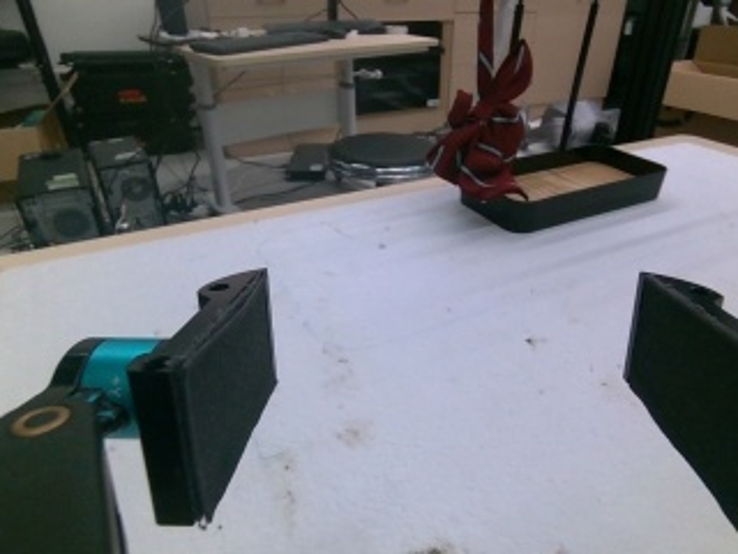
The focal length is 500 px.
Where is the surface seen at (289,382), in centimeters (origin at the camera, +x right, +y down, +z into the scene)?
(-4.3, 5.8, 28.0)

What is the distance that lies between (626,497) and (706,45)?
2554 mm

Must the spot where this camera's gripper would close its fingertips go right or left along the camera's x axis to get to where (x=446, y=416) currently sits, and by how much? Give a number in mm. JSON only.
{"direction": "right", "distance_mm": 23}

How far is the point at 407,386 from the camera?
0.273 meters

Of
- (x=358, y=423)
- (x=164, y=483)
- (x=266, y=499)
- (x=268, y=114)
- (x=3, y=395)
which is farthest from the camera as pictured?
(x=268, y=114)

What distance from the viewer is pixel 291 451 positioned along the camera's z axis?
23.9cm

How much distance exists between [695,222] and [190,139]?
260.3 centimetres

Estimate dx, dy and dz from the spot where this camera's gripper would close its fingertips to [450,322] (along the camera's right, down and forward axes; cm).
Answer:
(3.6, 2.2, 21.0)

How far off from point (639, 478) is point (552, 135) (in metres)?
2.563

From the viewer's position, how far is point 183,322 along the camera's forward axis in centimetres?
33.0

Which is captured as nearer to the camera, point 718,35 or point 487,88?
point 487,88

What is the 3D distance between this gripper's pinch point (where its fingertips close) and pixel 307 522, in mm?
140

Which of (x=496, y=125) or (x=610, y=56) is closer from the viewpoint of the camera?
(x=496, y=125)

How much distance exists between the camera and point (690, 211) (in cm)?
46.4

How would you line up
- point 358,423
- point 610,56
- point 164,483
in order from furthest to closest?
point 610,56 → point 358,423 → point 164,483

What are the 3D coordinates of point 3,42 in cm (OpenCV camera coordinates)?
(-157.5, -101.2, 225.7)

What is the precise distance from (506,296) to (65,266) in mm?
333

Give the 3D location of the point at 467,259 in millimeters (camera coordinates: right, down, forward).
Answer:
(78, -14, 391)

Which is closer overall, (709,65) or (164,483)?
(164,483)

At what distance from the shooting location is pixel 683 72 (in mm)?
1867

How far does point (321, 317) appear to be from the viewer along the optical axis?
1.088 feet

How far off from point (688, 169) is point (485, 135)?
1.009 feet

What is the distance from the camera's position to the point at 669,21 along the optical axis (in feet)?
4.243

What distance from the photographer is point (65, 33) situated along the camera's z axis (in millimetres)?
2362

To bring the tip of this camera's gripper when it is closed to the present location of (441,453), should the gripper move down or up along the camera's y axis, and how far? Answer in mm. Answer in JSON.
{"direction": "down", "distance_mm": 76}

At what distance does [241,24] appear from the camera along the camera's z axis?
2.268 metres

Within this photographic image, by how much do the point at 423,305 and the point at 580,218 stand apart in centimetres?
20.7
